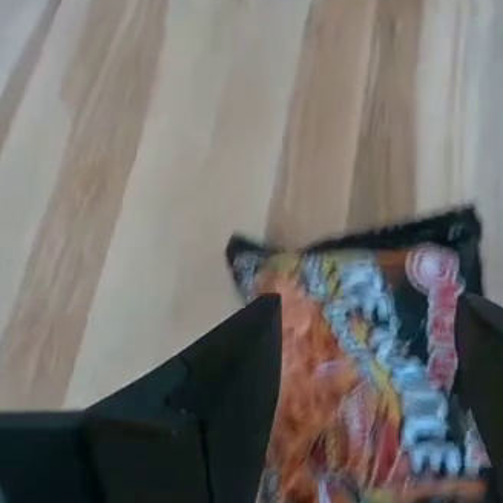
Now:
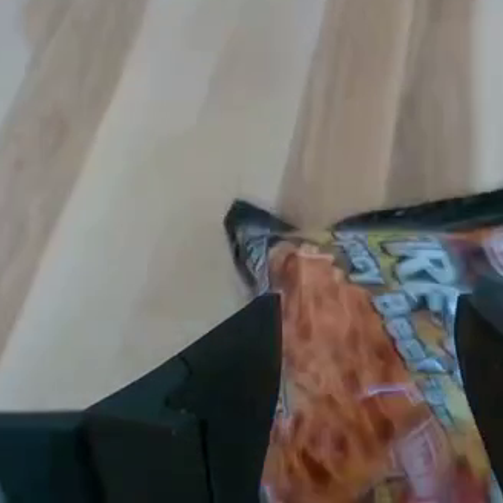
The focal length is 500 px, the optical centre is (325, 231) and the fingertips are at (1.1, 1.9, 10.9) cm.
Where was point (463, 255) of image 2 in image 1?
[389, 269]
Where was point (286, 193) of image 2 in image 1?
[271, 225]
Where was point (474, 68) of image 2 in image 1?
[417, 107]
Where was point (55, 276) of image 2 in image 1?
[108, 298]
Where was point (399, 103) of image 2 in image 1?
[357, 143]
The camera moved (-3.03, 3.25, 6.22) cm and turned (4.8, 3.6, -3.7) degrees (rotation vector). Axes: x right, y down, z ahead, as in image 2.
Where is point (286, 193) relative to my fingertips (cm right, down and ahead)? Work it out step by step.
In image 1: (271, 225)
Lens distortion: small
Corrected for the turn = (271, 225) rotated by (-4.8, -3.6, 3.7) degrees = (238, 263)
Shift in y = 263 - 193 = 70 px
Pixels from centre = 263 - 231 = 32 px
Depth = (focal length * move down - pixels from centre * move ahead) / shift = (500 * 3.25 - 32 * 6.22) / 70 = (1625 - 199.04) / 70 = 1425.96 / 70 = 20.4 cm
Right of the camera = (x - centre x) * depth / focal length = (286 - 325) * 20.4 / 500 = -1.6 cm
Down from the camera = (y - centre y) * depth / focal length = (193 - 231) * 20.4 / 500 = -1.6 cm
From the fingertips = (right, down, depth) - fingertips = (-1.6, -1.6, 20.4) - (1.1, 1.9, 10.9) = (-2.7, -3.5, 9.5) cm
Between the fingers? no
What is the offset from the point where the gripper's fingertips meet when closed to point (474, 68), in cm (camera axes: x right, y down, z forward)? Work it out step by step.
In image 1: (417, 107)
Lens distortion: small
Corrected for the turn = (417, 107) rotated by (-4.8, -3.6, 3.7) degrees = (390, 157)
Shift in y = 157 - 68 = 89 px
Pixels from centre = 157 - 231 = -74 px
Depth = (focal length * move down - pixels from centre * move ahead) / shift = (500 * 3.25 - (-74) * 6.22) / 89 = (1625 - (-460.28)) / 89 = 2085.28 / 89 = 23.4 cm
Right of the camera = (x - centre x) * depth / focal length = (474 - 325) * 23.4 / 500 = 7.0 cm
Down from the camera = (y - centre y) * depth / focal length = (68 - 231) * 23.4 / 500 = -7.6 cm
From the fingertips = (right, down, depth) - fingertips = (7.0, -7.6, 23.4) - (1.1, 1.9, 10.9) = (5.9, -9.5, 12.5) cm
Between the fingers? no
